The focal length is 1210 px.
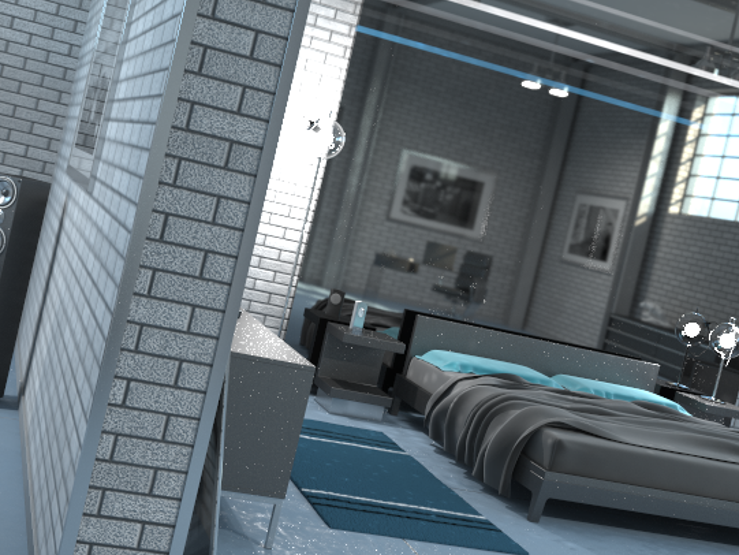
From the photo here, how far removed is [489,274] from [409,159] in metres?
0.96

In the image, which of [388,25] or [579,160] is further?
[579,160]

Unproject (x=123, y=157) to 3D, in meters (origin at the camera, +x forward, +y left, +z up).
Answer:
(3.66, 0.74, 0.36)

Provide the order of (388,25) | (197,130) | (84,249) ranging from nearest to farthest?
(197,130), (84,249), (388,25)

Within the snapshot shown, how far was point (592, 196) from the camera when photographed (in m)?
8.22

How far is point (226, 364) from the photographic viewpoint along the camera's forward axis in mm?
3154

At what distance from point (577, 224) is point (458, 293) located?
96 centimetres

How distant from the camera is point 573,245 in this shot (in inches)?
324

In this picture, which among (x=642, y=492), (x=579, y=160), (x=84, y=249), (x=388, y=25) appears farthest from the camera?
(x=579, y=160)

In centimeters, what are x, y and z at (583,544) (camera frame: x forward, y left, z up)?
(556, -98, -122)

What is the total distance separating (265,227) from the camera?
7.74 m

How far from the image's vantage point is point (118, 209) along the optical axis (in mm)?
3505

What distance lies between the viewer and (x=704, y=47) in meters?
8.32

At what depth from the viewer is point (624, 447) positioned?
593cm

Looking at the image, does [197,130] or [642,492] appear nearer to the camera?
[197,130]

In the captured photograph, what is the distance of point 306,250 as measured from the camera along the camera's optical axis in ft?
25.2

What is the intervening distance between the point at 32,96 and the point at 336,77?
74.1 inches

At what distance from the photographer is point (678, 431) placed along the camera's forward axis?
21.6ft

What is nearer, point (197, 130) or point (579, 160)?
point (197, 130)

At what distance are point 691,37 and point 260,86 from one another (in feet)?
19.3

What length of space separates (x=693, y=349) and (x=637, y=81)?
1951 millimetres

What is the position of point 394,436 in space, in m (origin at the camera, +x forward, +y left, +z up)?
(7.09, -0.14, -0.93)

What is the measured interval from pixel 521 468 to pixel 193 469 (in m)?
3.07
